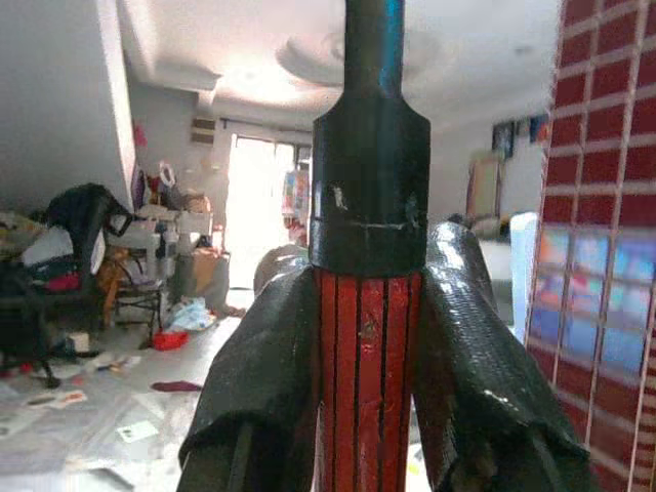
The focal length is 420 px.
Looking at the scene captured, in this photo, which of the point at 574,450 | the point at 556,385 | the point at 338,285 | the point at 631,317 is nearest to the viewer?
the point at 574,450

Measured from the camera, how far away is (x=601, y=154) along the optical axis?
0.460 meters

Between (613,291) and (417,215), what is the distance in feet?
1.549

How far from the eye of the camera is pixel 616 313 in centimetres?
44.0

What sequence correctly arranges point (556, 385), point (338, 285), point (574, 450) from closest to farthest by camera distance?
point (574, 450) < point (338, 285) < point (556, 385)

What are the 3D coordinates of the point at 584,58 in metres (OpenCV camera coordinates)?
(0.293, -0.216, 0.479)

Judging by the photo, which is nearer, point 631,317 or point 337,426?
point 337,426

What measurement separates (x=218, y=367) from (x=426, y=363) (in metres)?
0.035

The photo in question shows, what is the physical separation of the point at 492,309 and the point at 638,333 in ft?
1.493

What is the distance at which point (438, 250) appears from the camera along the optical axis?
8.7 cm

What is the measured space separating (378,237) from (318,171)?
16 millimetres

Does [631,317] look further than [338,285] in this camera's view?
Yes

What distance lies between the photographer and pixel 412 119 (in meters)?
0.068

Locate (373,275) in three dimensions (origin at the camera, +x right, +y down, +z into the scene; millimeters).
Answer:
(8, 5, 74)

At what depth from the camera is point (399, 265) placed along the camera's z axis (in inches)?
2.89

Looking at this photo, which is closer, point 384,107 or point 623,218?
point 384,107

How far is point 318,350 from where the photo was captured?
79 millimetres

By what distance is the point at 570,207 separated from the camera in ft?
1.621

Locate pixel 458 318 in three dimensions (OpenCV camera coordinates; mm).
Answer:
(20, 12, 67)

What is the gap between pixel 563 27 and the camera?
504 millimetres

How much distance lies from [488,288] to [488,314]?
0.040 feet

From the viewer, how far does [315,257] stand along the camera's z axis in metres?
0.080

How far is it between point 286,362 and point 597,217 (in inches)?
19.85
